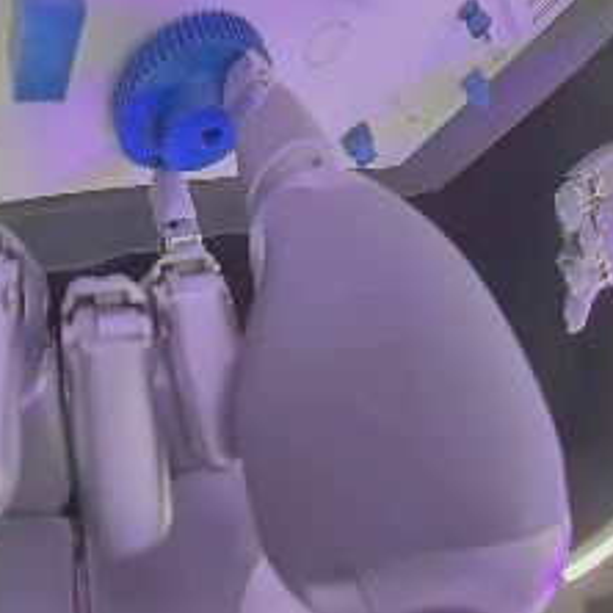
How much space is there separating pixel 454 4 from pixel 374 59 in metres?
0.05

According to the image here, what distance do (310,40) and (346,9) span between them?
1.8 cm

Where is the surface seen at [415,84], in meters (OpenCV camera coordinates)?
(0.077, -0.119, 0.229)

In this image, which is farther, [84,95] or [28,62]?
[84,95]

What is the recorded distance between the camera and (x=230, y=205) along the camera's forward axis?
23.7 cm

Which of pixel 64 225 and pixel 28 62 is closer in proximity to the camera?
pixel 28 62

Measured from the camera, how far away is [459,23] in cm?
18.6

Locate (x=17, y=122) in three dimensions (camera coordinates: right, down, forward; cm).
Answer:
(-8.9, -4.3, 8.7)

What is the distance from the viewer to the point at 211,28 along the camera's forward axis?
96 mm

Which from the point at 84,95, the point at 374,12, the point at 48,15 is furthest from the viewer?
the point at 374,12

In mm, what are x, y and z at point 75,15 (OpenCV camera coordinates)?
(-41, -41, 50)

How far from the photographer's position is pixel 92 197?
0.15 metres

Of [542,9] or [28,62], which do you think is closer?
[28,62]

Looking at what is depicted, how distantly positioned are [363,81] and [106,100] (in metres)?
0.14

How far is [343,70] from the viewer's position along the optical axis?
167 millimetres

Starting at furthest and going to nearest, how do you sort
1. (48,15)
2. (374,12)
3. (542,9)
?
(542,9)
(374,12)
(48,15)

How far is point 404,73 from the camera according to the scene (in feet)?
0.67

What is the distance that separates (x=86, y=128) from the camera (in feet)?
0.35

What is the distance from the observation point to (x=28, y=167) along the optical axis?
0.10m

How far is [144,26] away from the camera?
88 millimetres

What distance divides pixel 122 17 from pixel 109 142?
0.05 m

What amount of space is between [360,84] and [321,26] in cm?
6.3

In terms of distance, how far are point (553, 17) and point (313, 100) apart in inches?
10.20
